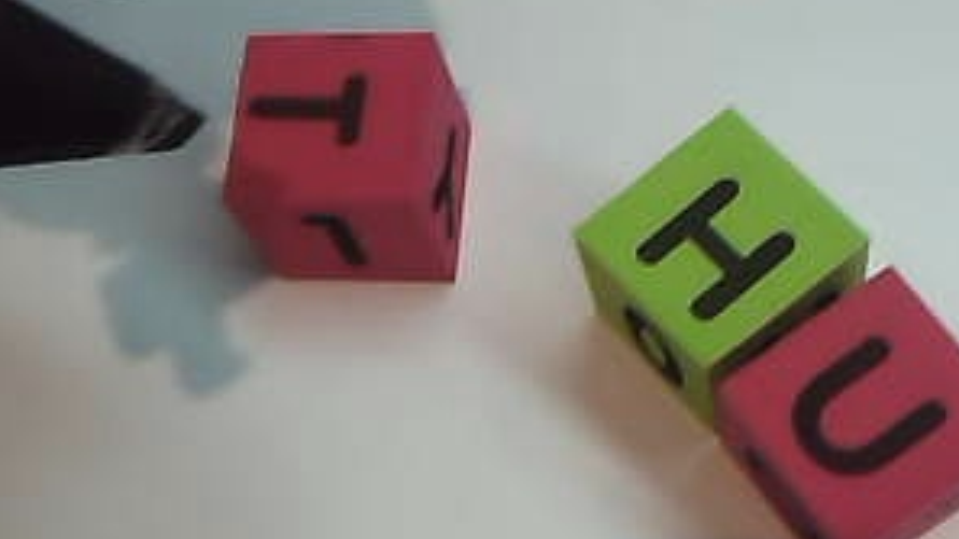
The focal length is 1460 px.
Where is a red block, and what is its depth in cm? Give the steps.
Position in the image: (863, 417)
Opposite edges: (797, 329), (939, 517)
Span in pixels = √((939 − 797)² + (517 − 329)²) = 236 px
Physical span ≈ 5.3 cm
Distance = focal length × physical span ÷ span in pixels = 1460 × 5.3 ÷ 236 = 32.8 cm
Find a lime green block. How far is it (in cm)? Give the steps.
Position in the image: (721, 250)
Opposite edges: (640, 177), (785, 329)
Span in pixels = √((785 − 640)² + (329 − 177)²) = 210 px
Physical span ≈ 5.2 cm
Distance = focal length × physical span ÷ span in pixels = 1460 × 5.2 ÷ 210 = 36.2 cm
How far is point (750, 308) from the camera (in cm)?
34.4
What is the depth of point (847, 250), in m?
0.346
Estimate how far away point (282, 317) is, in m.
0.416
